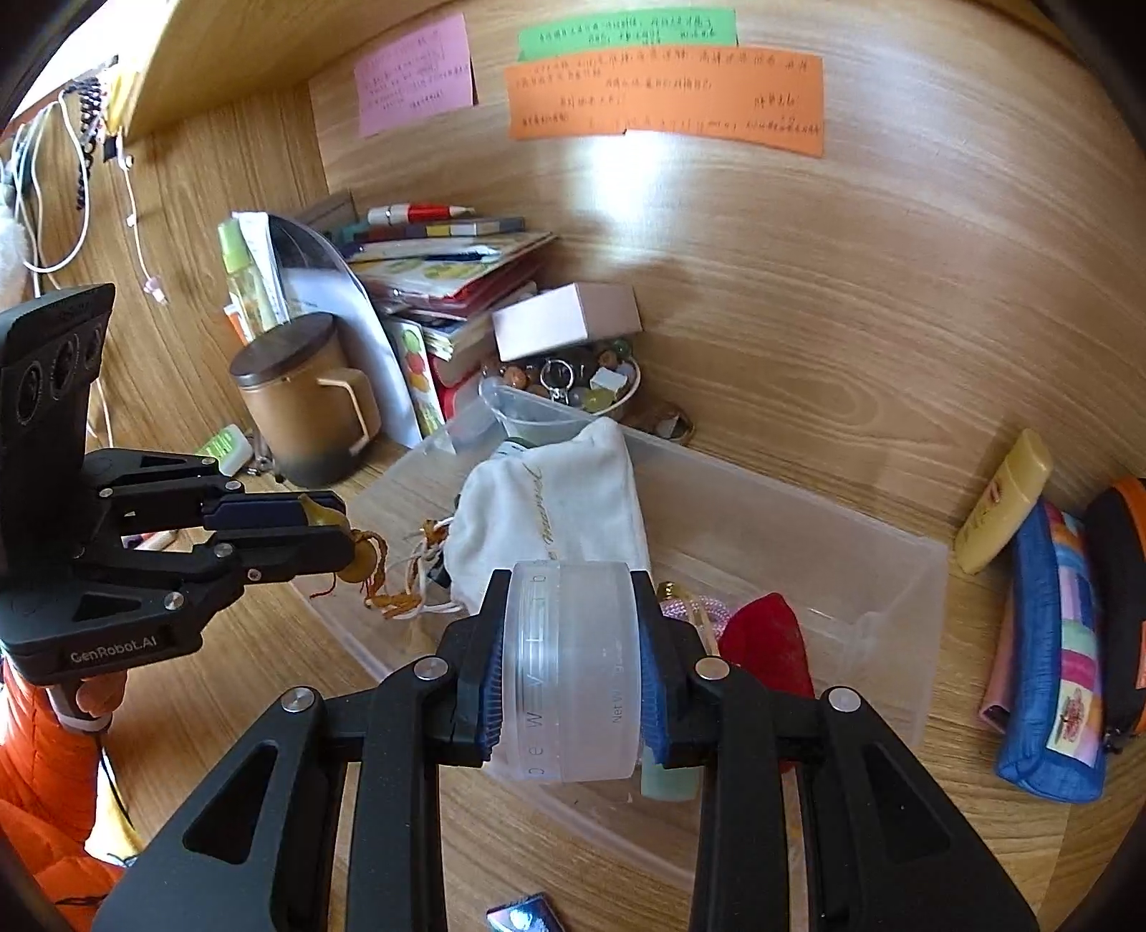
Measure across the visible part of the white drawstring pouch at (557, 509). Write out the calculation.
Real size ~ 9.0 cm
Opposite edges: (448, 537), (635, 491)
Apparent size = sqrt((635 - 448)**2 + (537 - 491)**2) = 193 px
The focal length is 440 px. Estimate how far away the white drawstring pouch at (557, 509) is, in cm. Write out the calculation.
Distance from the camera = focal length * real size / apparent size = 440 * 9.0 / 193 = 20.5 cm
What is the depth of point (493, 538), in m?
0.190
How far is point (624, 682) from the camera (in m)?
0.087
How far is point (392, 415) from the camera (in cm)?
32.7
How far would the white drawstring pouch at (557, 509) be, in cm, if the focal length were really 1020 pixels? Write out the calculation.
Distance from the camera = focal length * real size / apparent size = 1020 * 9.0 / 193 = 47.6 cm
